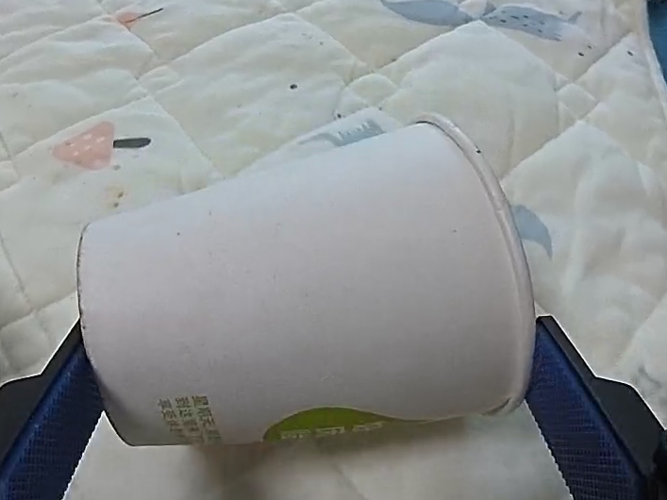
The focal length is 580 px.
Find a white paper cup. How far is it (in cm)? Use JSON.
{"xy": [357, 288], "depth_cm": 10.6}
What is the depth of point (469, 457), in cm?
13.6
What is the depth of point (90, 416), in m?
0.100
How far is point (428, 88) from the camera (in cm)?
22.9
